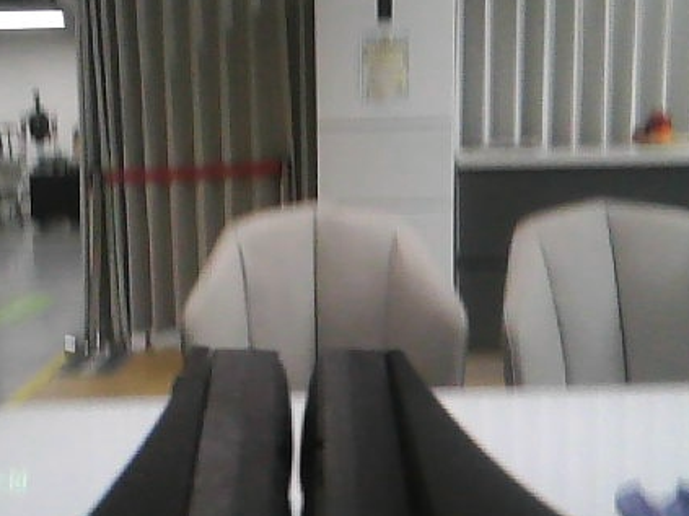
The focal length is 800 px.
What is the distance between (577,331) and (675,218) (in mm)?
268

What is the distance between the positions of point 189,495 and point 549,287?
132.7 centimetres

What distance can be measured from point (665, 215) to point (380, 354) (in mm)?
1432

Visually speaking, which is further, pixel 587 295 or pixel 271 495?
pixel 587 295

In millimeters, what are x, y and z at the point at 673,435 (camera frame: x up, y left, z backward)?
(-171, -317, -810)

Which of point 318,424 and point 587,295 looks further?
point 587,295

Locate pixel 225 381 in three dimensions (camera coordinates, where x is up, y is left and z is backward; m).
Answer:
(-0.016, 0.016, -0.105)

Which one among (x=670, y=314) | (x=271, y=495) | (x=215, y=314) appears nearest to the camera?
(x=271, y=495)

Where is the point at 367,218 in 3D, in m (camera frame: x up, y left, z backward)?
(0.070, -0.040, -1.422)

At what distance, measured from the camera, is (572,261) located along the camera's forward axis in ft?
4.568

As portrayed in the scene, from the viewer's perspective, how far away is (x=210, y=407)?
0.325ft

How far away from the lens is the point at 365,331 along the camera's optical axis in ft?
4.490

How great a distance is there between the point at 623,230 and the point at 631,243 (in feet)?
0.089

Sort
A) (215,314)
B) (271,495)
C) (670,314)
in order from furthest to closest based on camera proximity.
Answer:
(670,314) > (215,314) > (271,495)

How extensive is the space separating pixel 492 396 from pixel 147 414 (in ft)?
1.250

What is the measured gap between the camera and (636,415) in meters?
0.861

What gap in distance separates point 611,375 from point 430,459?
1.381 meters

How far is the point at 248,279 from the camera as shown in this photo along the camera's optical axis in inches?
53.09

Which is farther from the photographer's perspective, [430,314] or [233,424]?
[430,314]

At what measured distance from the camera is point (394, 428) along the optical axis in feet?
0.327

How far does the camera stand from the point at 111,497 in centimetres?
8.1

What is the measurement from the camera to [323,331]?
4.552 feet

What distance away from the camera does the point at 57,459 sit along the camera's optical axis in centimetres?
72.5
